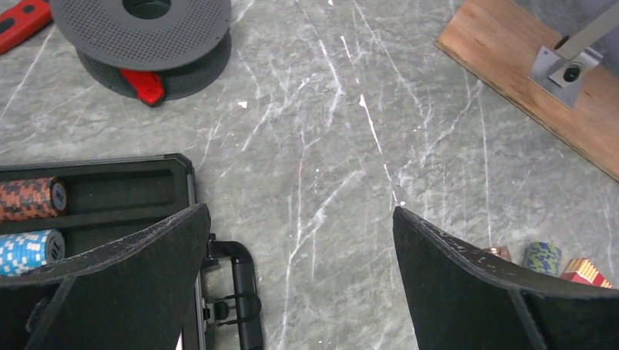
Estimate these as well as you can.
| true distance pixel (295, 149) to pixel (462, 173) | 26.0 centimetres |
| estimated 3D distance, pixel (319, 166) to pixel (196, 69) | 21.5 centimetres |
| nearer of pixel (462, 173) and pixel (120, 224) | pixel (120, 224) |
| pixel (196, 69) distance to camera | 45.1 centimetres |
